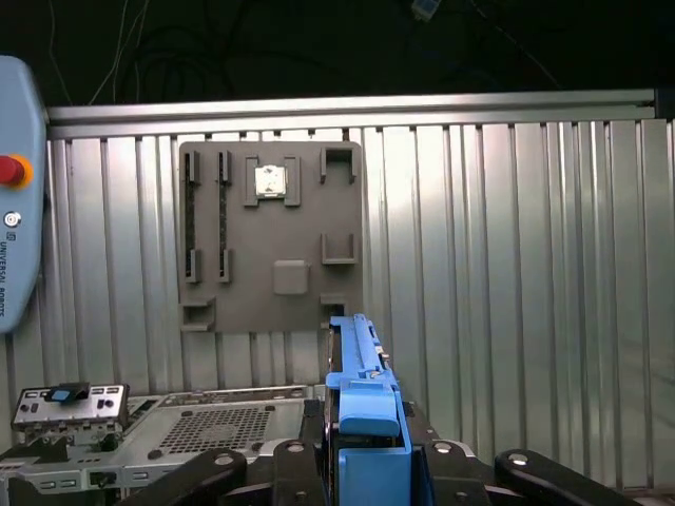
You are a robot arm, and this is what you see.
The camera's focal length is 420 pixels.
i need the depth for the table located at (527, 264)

50.2 cm.

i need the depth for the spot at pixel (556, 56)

134.2 cm.

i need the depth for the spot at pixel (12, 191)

43.8 cm.

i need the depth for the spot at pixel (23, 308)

44.7 cm.

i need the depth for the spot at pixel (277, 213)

47.9 cm.

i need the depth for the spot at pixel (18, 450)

34.6 cm.

